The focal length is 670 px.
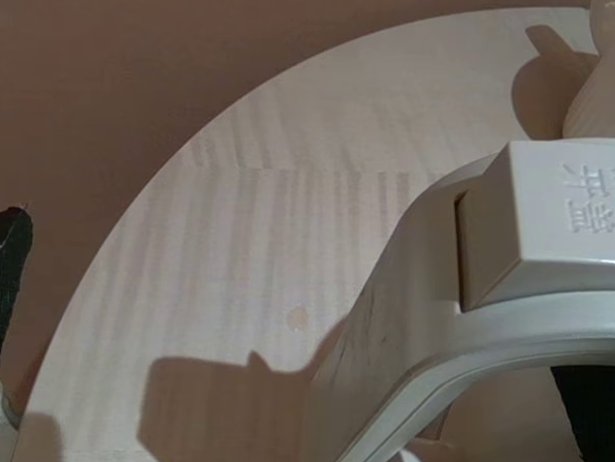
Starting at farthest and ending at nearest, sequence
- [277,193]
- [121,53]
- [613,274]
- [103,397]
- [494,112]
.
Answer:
[121,53] → [494,112] → [277,193] → [103,397] → [613,274]

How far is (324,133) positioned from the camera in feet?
1.16

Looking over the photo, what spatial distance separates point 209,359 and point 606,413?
19.7 centimetres

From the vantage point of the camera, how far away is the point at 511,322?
0.09 meters

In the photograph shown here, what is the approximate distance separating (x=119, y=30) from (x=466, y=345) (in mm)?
408

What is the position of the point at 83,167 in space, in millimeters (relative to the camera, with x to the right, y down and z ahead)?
(-185, -52, 541)

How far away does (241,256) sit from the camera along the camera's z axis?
0.30 m

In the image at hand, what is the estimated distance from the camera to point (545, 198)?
0.09 metres

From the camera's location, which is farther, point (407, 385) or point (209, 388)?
point (209, 388)

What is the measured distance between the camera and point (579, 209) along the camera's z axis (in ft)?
0.30

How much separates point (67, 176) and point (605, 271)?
0.52 metres

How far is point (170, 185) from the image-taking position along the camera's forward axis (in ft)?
1.04

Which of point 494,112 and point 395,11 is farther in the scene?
point 395,11

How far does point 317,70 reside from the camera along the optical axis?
0.38 metres

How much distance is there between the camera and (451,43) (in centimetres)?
41.7

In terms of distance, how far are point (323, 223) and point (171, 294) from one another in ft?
0.26

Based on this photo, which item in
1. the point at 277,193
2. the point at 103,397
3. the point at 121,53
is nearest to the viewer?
the point at 103,397

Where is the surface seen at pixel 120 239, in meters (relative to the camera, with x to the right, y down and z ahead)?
(-0.085, 0.004, 0.297)

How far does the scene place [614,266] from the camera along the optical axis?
87 millimetres

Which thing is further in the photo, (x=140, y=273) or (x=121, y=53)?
(x=121, y=53)

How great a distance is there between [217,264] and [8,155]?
0.31 meters

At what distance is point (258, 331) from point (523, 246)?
209mm

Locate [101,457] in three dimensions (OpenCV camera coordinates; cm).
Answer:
(-7.9, 8.6, 24.6)
